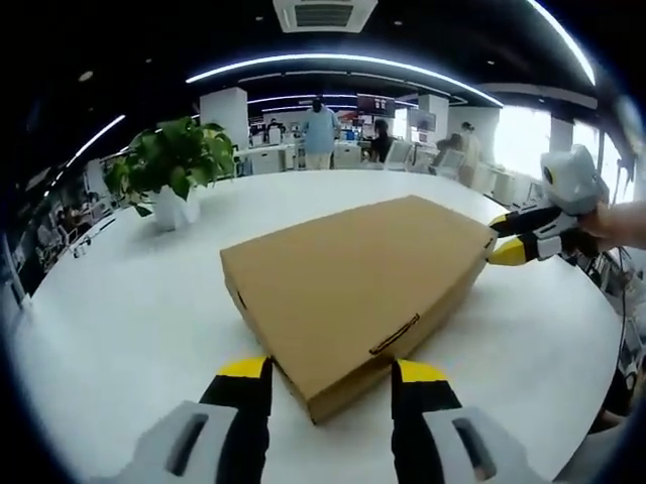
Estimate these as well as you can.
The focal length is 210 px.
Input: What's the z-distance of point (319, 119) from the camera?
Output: around 2185 millimeters
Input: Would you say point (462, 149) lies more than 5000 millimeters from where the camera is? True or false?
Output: false
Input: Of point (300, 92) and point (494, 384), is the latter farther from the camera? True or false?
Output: false
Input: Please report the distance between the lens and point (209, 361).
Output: around 176 millimeters
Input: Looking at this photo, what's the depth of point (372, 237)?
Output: around 185 millimeters
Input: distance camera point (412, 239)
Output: around 185 millimeters
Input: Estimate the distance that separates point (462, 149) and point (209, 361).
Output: around 3392 millimeters
